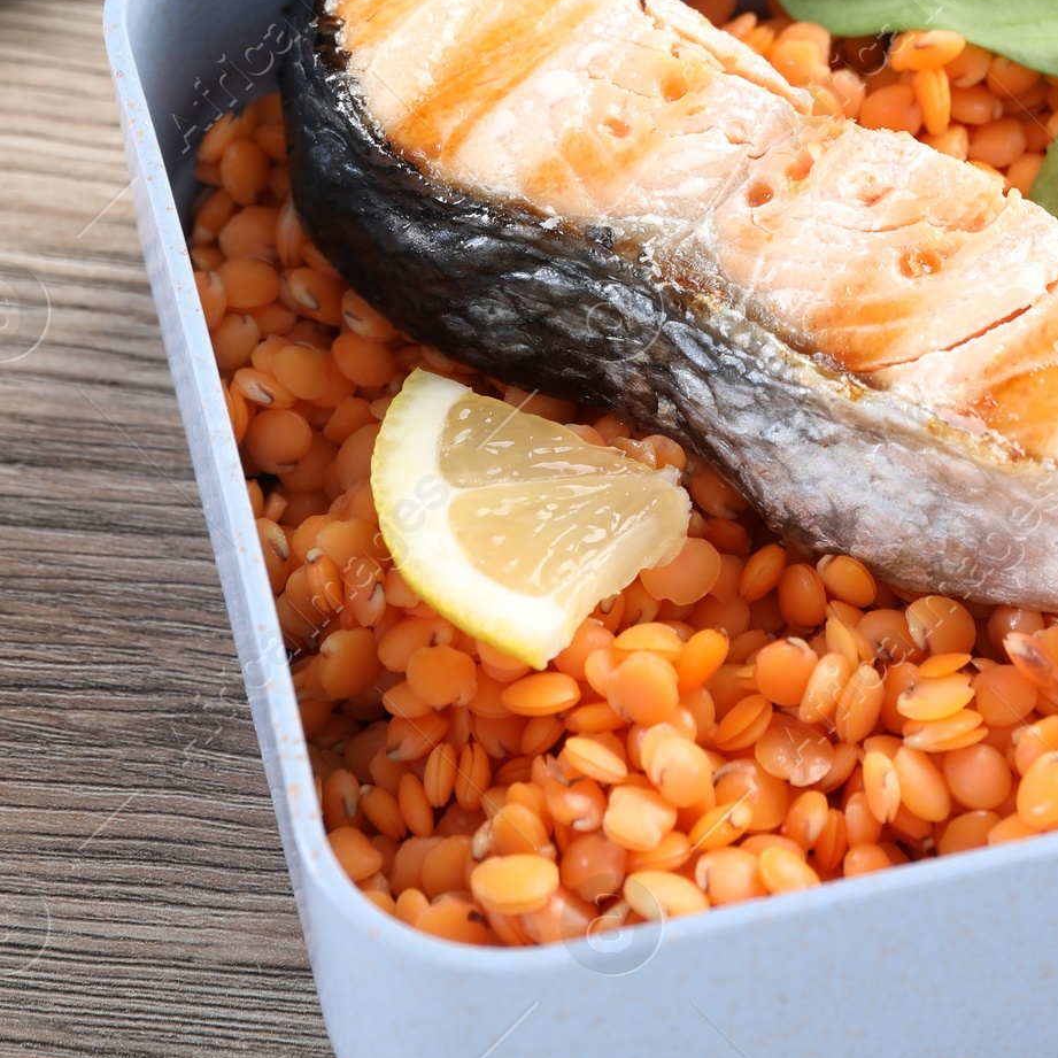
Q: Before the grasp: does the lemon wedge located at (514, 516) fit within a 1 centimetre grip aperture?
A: no
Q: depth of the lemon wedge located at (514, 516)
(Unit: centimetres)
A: About 35 centimetres from the camera.
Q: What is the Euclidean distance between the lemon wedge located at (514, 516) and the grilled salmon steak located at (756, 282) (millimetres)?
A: I'd say 32 millimetres.
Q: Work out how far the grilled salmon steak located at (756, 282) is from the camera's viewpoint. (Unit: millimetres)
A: 351 millimetres, roughly.
